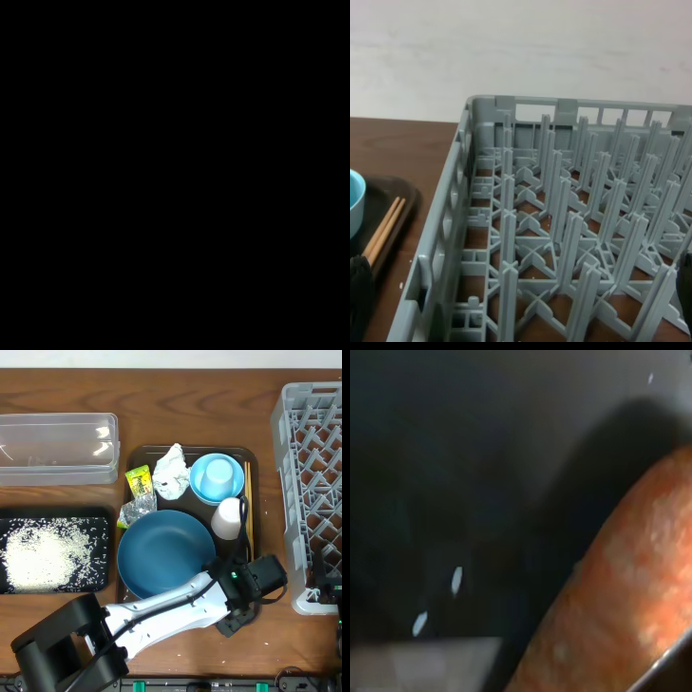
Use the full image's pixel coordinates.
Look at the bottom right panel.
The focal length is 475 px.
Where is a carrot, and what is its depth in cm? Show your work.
Pixel: (625, 616)
Endpoints: (563, 587), (654, 665)
Span in pixels = √((654 − 563)² + (665 − 587)²) = 120 px
Physical span ≈ 2.5 cm
Distance from the camera = focal length × physical span / span in pixels = 475 × 2.5 / 120 = 9.9 cm
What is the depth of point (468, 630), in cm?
11.9
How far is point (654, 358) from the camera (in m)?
0.098
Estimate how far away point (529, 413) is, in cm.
10.1
